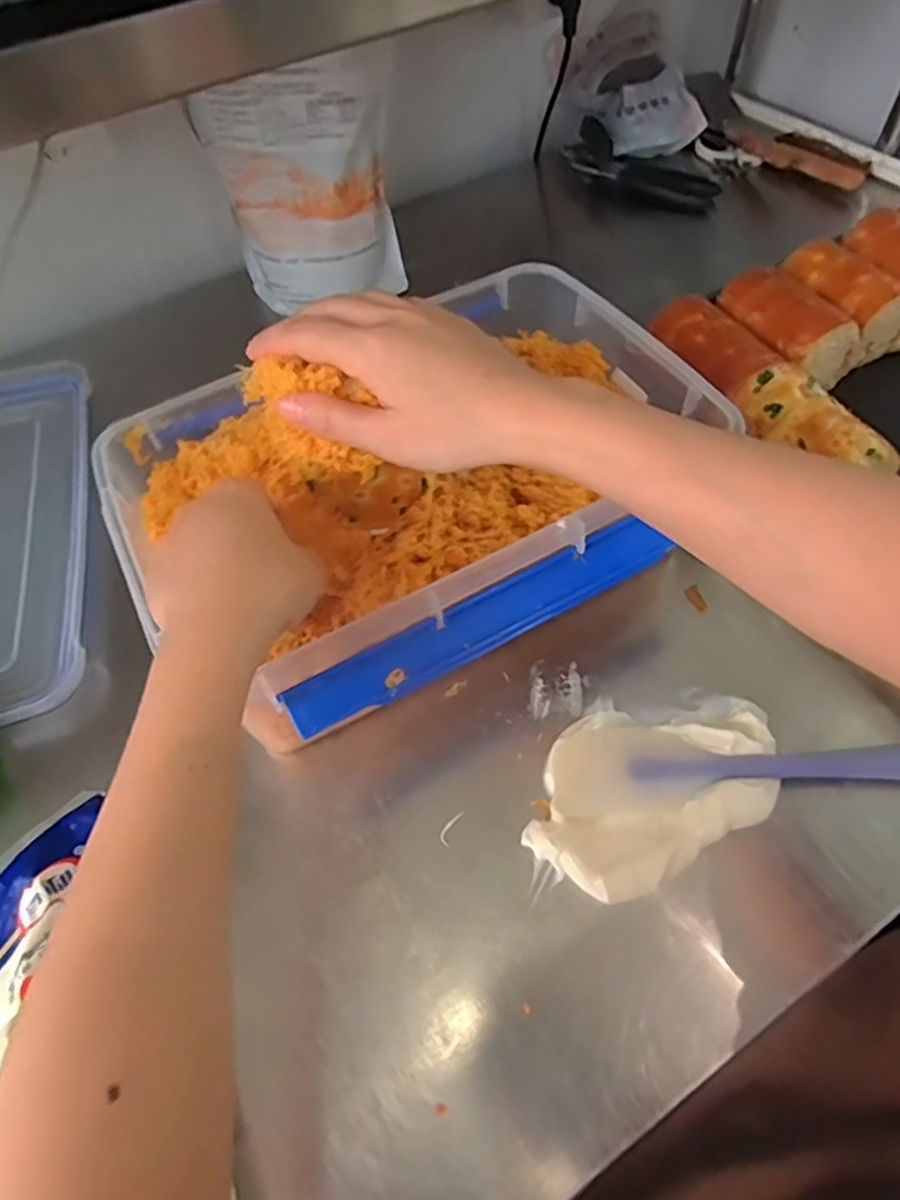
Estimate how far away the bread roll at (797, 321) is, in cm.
53.7
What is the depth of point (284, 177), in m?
0.56
